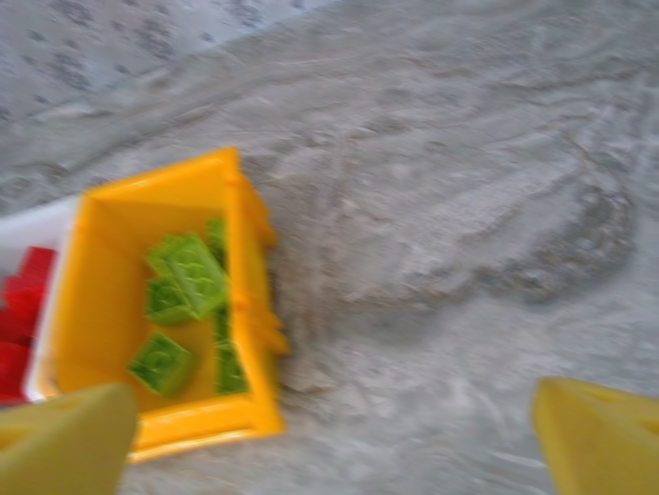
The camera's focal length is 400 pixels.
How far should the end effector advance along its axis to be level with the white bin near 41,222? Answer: 20.6 cm.
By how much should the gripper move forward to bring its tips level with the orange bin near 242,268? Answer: 12.9 cm.
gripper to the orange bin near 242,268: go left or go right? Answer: Left.
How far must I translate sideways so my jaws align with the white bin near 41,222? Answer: 21.4 cm to the left.
